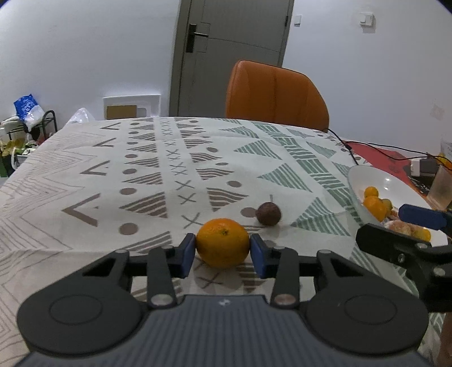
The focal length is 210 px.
Please compute the straight-line distance between the orange at <222, 240> and the white plate at <393, 189>.
The distance is about 33.5 cm.
Could you estimate how far the brown fruit at <267, 213> is from the camera?
20.3 cm, roughly.
how wide the brown fruit at <267, 213> is?
I'd say 2.4 cm.
Which sits closer to the camera, the orange at <222, 240> or the white plate, in this frame?
The orange is nearer the lens.
